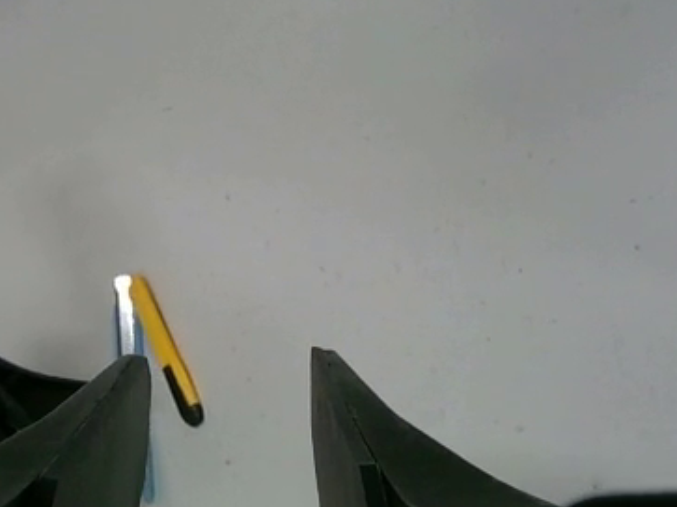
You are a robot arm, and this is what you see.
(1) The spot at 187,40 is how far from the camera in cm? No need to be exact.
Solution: 44 cm
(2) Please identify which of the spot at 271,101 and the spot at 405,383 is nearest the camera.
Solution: the spot at 405,383
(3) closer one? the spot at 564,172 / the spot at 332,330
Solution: the spot at 564,172
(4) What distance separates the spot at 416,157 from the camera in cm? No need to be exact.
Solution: 34 cm
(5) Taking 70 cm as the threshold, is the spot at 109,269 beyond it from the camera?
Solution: no
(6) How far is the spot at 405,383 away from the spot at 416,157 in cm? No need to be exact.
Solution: 10 cm
